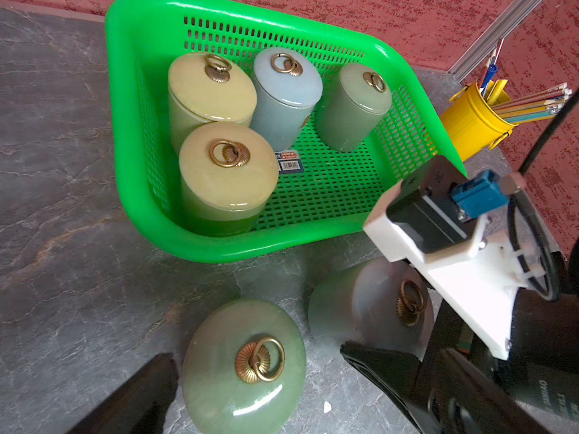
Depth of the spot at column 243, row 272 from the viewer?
28.7 cm
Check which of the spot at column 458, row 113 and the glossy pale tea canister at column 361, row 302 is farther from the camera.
the spot at column 458, row 113
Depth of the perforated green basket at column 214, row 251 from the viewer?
18.5 cm
